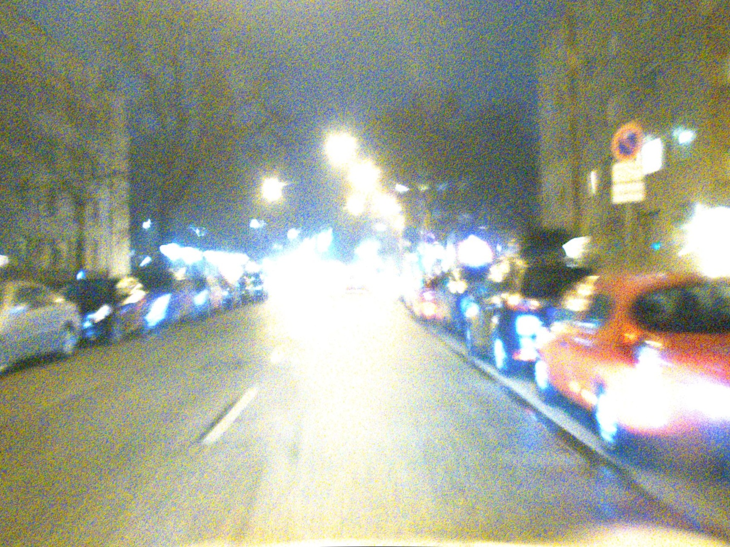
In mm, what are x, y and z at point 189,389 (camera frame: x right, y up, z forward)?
(-2282, -1436, 9624)

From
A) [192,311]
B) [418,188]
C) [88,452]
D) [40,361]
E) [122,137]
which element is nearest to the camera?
[88,452]

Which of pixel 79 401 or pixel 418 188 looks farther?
pixel 418 188

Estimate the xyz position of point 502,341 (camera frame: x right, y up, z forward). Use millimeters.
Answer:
(2060, -979, 11043)

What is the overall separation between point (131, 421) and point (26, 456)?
1572mm

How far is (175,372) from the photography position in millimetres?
11199

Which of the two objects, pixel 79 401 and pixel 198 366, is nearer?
pixel 79 401

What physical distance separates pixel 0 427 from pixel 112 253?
60893 mm

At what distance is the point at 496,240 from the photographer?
59.9 meters

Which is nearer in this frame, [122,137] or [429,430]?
[429,430]

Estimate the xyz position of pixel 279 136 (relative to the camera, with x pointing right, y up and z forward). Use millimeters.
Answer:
(-4346, 6675, 37803)

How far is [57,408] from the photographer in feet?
27.4

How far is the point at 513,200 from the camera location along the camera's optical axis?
118 feet

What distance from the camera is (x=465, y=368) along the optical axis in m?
11.9

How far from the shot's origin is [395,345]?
1573 cm

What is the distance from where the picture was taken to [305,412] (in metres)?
8.22

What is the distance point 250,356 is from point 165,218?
28079 mm

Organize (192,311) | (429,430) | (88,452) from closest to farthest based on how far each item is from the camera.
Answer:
1. (88,452)
2. (429,430)
3. (192,311)

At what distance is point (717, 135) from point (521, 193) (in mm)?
13285

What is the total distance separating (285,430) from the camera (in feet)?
24.0

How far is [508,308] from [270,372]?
3.59m

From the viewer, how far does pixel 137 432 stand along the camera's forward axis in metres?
7.07

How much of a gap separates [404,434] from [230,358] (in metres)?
6.28
